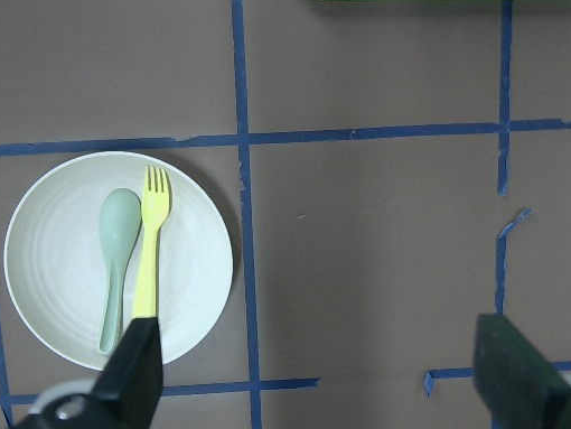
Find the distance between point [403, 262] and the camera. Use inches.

19.5

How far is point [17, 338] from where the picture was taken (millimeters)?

491

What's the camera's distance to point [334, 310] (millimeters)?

499

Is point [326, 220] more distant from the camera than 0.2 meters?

yes

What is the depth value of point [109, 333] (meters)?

0.479

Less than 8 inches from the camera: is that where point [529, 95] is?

no

